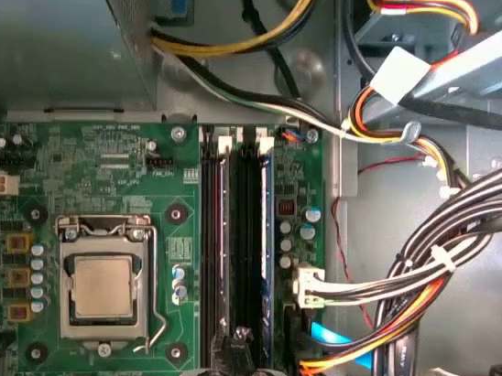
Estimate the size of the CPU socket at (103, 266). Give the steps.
Real span ≈ 6.7 cm
Endpoints: (103, 215), (103, 340)
Span in pixels = 340 − 215 = 125 px
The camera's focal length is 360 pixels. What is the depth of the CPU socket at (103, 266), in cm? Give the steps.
Distance from the camera = focal length × real span / span in pixels = 360 × 6.7 / 125 = 19.3 cm
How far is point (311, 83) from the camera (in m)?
0.210
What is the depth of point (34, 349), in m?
0.194
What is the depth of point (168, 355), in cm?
19.6
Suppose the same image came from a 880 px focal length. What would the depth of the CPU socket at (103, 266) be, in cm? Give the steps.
Distance from the camera = focal length × real span / span in pixels = 880 × 6.7 / 125 = 47.2 cm
